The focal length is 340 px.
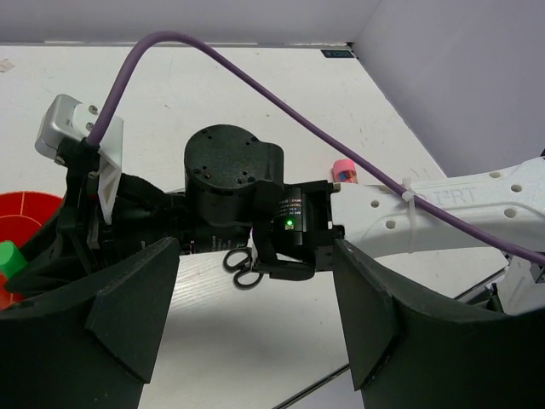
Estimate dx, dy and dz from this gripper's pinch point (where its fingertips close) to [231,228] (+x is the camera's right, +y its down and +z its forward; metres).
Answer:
(-0.023, 0.001, 0.126)

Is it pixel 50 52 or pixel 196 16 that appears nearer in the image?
pixel 50 52

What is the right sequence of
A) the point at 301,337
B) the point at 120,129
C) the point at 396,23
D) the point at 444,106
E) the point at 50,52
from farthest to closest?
the point at 396,23
the point at 444,106
the point at 50,52
the point at 301,337
the point at 120,129

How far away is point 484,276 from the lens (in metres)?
0.681

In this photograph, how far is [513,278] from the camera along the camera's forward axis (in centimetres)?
38.6

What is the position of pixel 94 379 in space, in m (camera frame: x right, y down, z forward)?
(-0.042, 0.042, 0.080)

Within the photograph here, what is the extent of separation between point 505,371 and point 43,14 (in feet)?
2.558

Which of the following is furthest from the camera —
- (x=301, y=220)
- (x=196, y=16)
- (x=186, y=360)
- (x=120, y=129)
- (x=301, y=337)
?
(x=196, y=16)

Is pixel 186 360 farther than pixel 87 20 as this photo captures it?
No

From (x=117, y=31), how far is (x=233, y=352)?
64.4cm

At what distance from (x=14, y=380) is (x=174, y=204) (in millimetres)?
212

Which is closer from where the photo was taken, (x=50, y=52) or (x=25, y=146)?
(x=25, y=146)

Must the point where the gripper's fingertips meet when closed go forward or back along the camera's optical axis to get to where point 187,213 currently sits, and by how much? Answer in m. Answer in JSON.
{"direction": "forward", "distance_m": 0.116}

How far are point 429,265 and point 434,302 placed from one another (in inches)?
25.10

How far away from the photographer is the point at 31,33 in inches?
23.72

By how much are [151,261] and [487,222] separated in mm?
248

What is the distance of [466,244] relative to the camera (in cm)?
27.7

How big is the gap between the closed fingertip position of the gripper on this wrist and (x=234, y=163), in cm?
9.1

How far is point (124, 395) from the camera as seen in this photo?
0.317ft

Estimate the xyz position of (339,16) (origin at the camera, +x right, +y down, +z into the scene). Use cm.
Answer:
(19.9, -51.7, 89.7)

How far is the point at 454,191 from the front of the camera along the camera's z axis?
0.265 metres

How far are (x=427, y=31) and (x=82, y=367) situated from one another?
99.4 centimetres

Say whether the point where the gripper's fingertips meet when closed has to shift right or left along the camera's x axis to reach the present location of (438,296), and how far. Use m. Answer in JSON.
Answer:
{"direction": "right", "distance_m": 0.049}

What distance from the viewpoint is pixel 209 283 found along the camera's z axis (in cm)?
48.4

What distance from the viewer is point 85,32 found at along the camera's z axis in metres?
0.642

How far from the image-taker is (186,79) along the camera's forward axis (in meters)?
0.676

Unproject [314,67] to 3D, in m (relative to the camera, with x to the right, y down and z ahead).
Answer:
(0.125, -0.359, 0.854)
